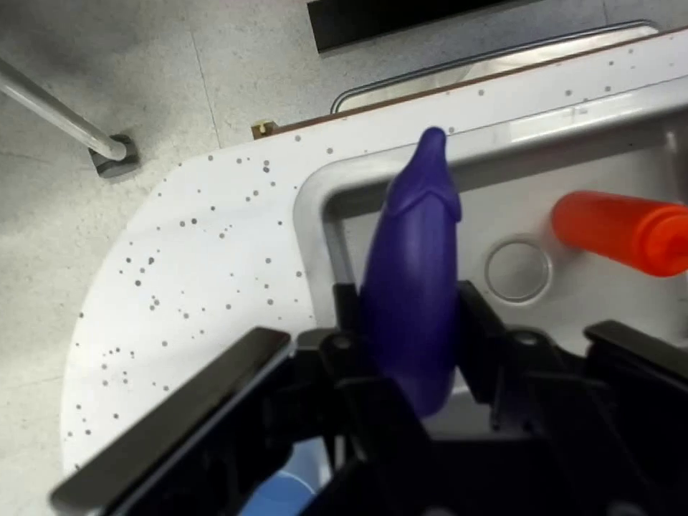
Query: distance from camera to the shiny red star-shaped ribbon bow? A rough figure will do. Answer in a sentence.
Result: I can't find the shiny red star-shaped ribbon bow in this picture.
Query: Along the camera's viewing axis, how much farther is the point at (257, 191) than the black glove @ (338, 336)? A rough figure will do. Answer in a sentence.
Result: There isn't a black glove in this view.
